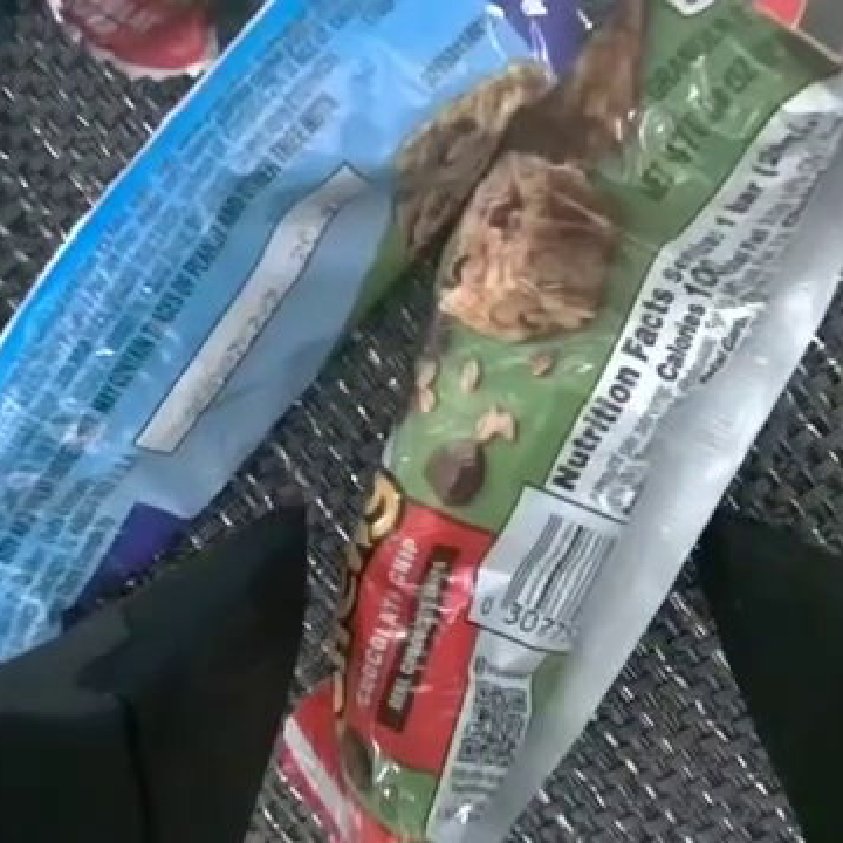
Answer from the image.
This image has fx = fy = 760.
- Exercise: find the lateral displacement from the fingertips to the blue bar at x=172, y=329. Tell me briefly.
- Estimate: 4.5cm to the left.
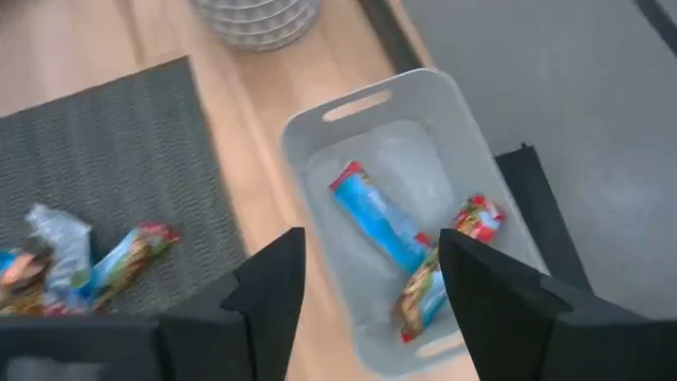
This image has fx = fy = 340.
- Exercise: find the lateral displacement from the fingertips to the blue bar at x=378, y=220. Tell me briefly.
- Estimate: 2.4cm to the right.
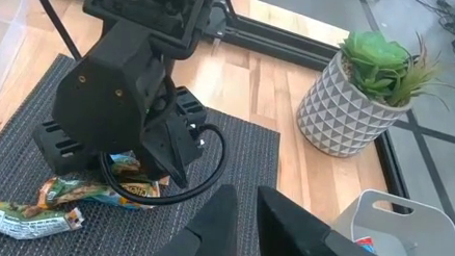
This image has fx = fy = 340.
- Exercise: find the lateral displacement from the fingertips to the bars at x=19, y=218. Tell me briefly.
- Estimate: 20.5cm to the left.
